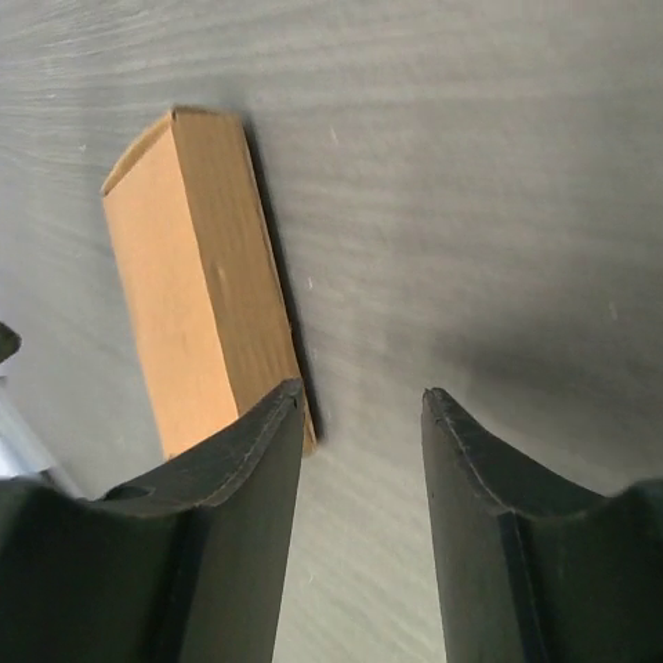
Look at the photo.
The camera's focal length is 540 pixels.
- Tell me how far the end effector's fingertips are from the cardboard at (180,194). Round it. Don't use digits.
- ten centimetres
